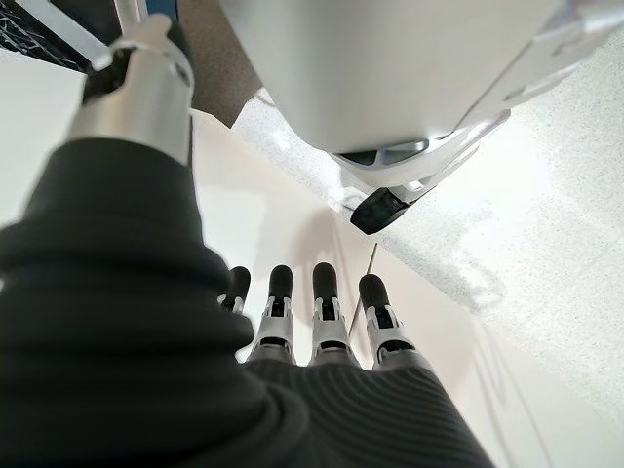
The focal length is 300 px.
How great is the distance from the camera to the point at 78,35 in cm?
57.8

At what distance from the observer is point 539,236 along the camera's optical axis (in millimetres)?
538

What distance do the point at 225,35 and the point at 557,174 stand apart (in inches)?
25.57

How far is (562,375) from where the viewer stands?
1.780 feet

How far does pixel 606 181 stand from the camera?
0.503 m

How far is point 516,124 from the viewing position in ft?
1.752

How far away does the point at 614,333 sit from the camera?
0.517 meters

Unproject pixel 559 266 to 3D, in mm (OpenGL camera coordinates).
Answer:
(453, -85, -533)

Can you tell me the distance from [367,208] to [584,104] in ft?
1.225

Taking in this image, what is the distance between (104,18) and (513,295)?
2.905 feet

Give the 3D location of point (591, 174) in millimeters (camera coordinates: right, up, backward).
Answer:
(484, 69, -508)

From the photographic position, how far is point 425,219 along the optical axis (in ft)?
1.919

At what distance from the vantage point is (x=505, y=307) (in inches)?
22.03

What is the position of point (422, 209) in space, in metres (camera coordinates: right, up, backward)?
(0.249, 0.014, -0.586)

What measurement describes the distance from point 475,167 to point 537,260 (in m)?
0.191

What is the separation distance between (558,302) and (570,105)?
32.8 centimetres

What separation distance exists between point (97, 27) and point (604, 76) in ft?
2.811

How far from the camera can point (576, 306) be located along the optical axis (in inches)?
20.90
